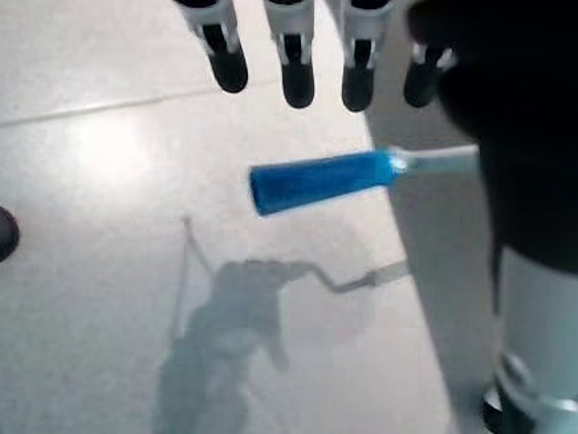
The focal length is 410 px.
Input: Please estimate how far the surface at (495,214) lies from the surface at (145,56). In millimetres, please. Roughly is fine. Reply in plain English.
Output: Measured in 3D, the distance from the surface at (495,214) to the surface at (145,56) is 539 millimetres.
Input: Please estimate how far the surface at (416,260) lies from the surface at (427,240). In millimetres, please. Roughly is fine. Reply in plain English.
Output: Measured in 3D, the distance from the surface at (416,260) to the surface at (427,240) is 38 millimetres.
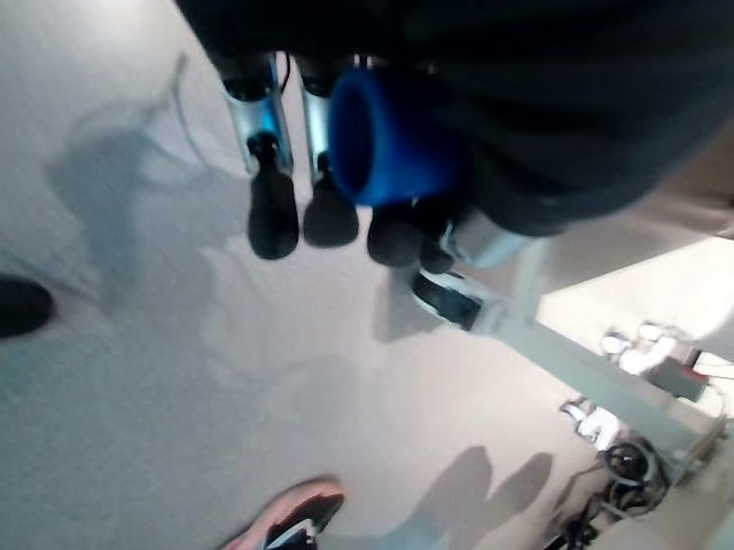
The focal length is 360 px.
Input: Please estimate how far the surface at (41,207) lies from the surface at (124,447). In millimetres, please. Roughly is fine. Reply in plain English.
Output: Measured in 3D, the distance from the surface at (41,207) to the surface at (124,447) is 298 millimetres.
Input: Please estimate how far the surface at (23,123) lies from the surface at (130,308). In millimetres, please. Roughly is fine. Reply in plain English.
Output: Measured in 3D, the distance from the surface at (23,123) to the surface at (130,308) is 196 millimetres.
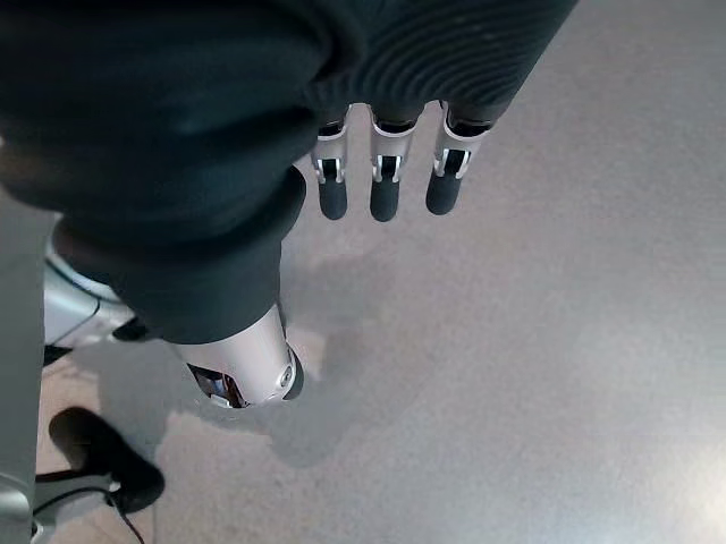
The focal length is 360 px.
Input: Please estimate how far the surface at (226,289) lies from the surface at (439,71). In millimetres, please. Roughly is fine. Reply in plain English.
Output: Measured in 3D, the distance from the surface at (226,289) to the surface at (439,71) is 72 millimetres.
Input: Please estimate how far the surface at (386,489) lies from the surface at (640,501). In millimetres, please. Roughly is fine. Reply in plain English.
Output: Measured in 3D, the distance from the surface at (386,489) to the surface at (640,501) is 395 millimetres.
